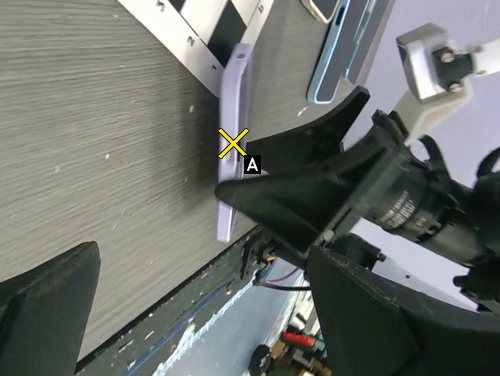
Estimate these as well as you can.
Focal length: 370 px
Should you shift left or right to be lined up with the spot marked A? right
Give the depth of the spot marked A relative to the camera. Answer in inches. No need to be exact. 10
